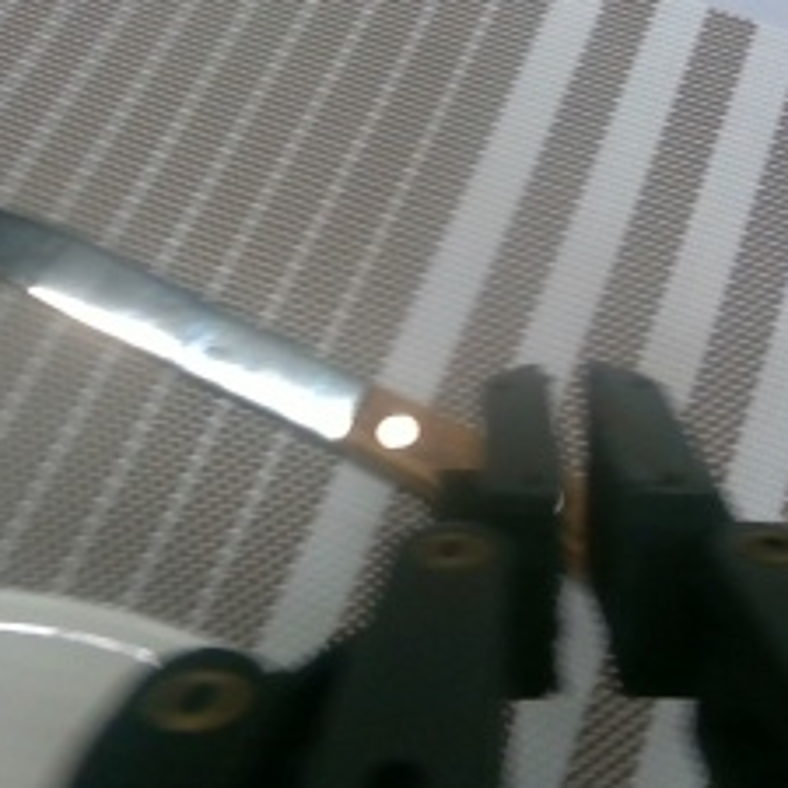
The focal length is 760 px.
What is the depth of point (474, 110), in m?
0.161
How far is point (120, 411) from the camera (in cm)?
14.2
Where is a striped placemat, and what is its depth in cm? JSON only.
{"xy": [478, 166], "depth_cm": 15.8}
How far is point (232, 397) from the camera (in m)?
0.143
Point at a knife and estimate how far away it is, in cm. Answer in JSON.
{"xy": [411, 443], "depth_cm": 13.5}
